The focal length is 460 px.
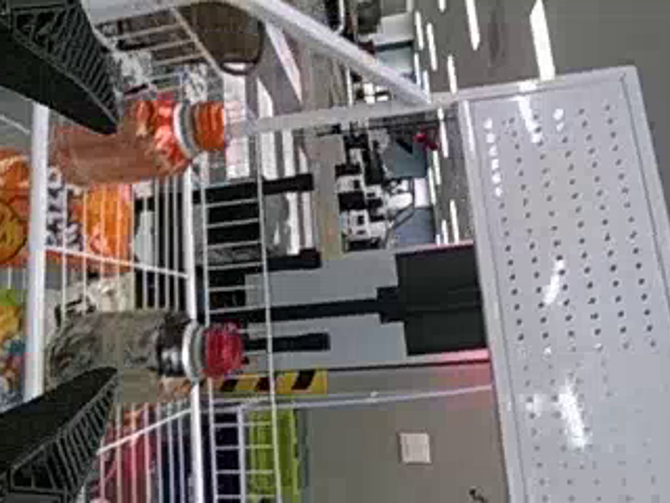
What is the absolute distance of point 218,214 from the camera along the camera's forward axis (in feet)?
7.784

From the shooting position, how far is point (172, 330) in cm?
30.1

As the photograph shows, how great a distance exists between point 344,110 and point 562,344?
1.180 ft

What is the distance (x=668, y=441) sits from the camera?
1.527 ft

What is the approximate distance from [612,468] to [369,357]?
1658mm

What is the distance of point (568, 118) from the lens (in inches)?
20.48

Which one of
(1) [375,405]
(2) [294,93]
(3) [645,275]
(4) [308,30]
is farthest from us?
(2) [294,93]

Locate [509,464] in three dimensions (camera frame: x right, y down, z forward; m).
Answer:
(0.178, 0.218, 0.477)

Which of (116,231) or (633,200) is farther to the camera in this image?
(116,231)

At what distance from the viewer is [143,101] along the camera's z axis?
12.73 inches

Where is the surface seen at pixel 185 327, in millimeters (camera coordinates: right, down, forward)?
(-104, 53, 307)

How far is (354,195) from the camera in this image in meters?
8.962

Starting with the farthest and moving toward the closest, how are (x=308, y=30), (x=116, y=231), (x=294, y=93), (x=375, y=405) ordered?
(x=294, y=93) > (x=375, y=405) > (x=116, y=231) > (x=308, y=30)

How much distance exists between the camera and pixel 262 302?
7.430 ft

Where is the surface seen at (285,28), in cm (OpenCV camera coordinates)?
(-4.1, -18.4, 36.9)

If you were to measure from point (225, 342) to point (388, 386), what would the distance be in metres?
1.904

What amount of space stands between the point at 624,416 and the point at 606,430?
24 millimetres

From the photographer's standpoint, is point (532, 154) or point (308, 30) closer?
point (308, 30)

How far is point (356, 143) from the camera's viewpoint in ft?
29.919

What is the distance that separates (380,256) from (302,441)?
0.885 metres

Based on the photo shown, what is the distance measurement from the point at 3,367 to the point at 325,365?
1.735 m

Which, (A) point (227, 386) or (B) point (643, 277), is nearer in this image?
(B) point (643, 277)

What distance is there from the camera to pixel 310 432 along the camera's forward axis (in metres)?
2.105
